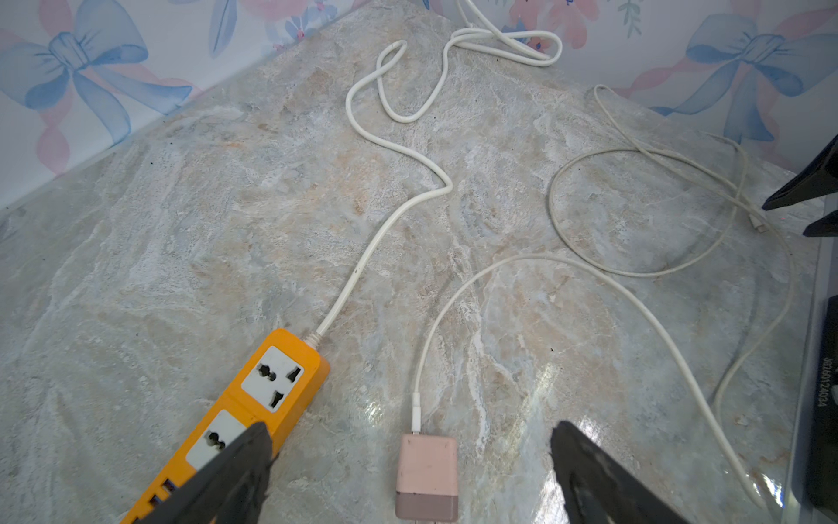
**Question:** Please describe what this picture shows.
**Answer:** Two dark gripper fingers extend over a marbled surface holding an orange power strip, a pink charger and several white cables, with a floral and bow-patterned covering behind them.

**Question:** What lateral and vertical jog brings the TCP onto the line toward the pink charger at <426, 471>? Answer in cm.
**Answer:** right: 0.9, then down: 12.0

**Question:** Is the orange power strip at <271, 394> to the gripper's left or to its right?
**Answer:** left

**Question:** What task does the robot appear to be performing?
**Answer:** Reaching for a charger

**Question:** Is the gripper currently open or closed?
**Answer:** The gripper is open.

